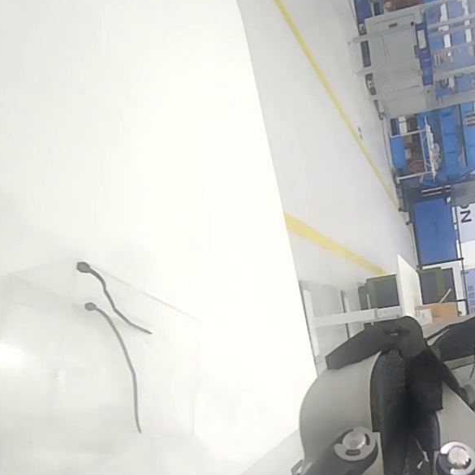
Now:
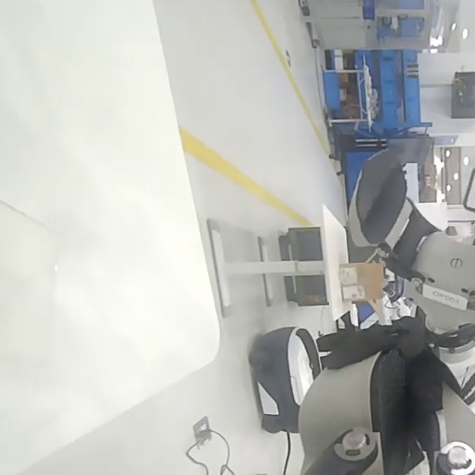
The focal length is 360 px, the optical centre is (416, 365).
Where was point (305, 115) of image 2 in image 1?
[376, 178]
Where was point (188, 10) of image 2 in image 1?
[280, 113]
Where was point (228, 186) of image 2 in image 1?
[314, 250]
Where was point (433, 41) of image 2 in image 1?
out of view
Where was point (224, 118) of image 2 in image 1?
[309, 193]
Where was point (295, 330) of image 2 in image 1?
hidden
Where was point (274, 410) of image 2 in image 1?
hidden
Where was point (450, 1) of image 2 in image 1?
out of view
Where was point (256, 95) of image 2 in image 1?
[334, 169]
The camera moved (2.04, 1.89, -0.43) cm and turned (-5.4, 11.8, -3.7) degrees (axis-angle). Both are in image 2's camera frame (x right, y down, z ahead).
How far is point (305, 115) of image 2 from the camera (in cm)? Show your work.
Match in image 1: (376, 178)
Lens distortion: small
With the camera's turn undone = (376, 178) rotated by (5.4, -11.8, 3.7) degrees = (308, 118)
Disparity in x = 308 - 305 = 3 px, too small to triangulate
Estimated depth ≈ 406.1 cm
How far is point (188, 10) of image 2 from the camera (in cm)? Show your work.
Match in image 1: (280, 113)
Lens distortion: small
With the camera's turn undone = (280, 113) rotated by (5.4, -11.8, 3.7) degrees = (193, 13)
Disparity in x = 193 - 188 = 5 px, too small to triangulate
Estimated depth ≈ 177.6 cm
